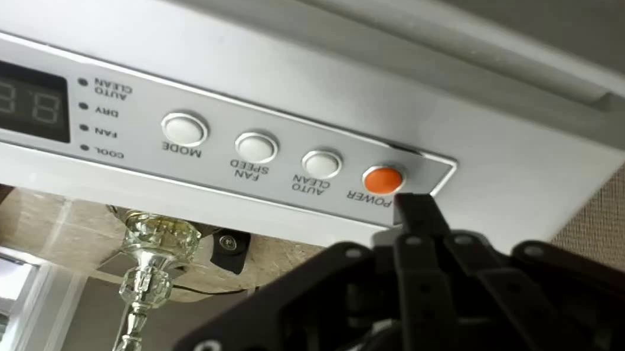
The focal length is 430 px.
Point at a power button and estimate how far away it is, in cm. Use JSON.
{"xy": [383, 180], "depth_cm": 17.5}
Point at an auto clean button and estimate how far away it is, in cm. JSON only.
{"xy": [321, 164], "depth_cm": 16.7}
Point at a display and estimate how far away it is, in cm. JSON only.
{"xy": [23, 98], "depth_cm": 14.1}
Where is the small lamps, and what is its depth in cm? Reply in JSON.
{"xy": [84, 127], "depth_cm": 15.1}
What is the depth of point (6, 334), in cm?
100.9
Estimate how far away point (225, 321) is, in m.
0.093
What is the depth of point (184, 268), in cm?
91.6
